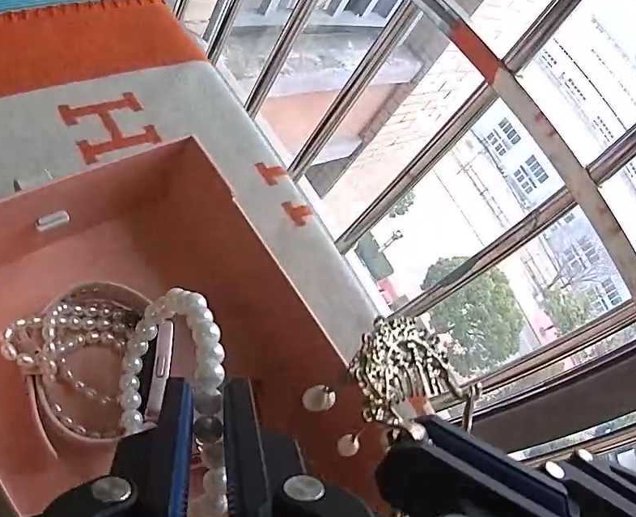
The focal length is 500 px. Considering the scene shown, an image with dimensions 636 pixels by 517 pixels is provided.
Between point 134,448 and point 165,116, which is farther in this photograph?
point 165,116

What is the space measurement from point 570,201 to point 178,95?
0.333 metres

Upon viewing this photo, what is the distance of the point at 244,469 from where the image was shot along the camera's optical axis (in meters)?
0.087

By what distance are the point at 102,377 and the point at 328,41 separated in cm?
57.0

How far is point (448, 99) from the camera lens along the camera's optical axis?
0.496m

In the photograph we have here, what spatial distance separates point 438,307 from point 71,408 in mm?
477

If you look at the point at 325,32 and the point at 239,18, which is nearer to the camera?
the point at 325,32

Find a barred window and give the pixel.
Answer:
(546, 71)

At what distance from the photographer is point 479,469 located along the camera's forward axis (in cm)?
13.2

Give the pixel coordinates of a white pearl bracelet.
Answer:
(207, 334)

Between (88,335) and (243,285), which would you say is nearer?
(88,335)

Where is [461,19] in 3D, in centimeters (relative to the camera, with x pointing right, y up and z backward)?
(14.6, 22.2, -42.2)

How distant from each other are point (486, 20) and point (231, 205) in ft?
1.146

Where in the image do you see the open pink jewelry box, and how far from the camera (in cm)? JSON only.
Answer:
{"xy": [141, 201], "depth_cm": 22.1}

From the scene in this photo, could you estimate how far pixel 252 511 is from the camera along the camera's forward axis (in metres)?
0.076

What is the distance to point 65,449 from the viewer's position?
164 millimetres

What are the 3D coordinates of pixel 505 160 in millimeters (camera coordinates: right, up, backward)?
(185, 92, -455)

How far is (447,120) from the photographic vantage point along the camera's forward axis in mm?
479

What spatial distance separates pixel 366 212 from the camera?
61.7 centimetres

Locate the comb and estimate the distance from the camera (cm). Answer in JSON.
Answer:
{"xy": [397, 362], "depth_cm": 16.5}

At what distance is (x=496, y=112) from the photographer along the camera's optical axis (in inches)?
17.14
